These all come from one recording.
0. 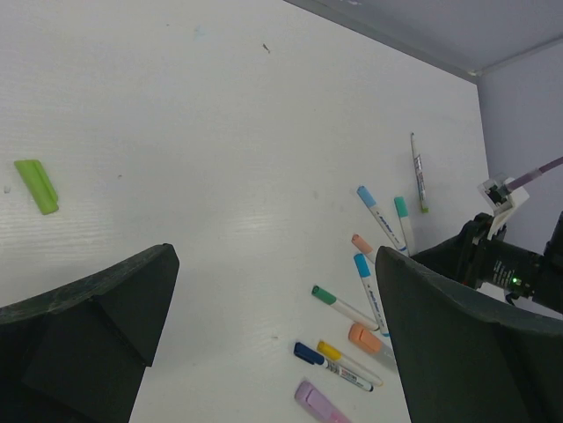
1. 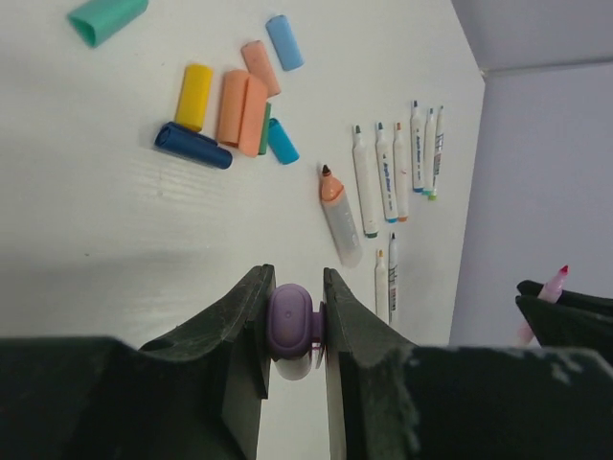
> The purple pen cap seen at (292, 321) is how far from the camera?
114 mm
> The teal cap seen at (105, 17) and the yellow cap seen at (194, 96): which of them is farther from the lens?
the yellow cap
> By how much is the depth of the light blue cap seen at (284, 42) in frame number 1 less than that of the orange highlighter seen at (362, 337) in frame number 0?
196 mm
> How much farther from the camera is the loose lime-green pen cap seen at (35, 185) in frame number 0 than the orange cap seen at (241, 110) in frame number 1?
49 mm
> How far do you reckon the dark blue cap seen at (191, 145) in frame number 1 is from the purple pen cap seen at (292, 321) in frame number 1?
106 mm
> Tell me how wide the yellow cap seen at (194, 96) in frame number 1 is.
13 mm
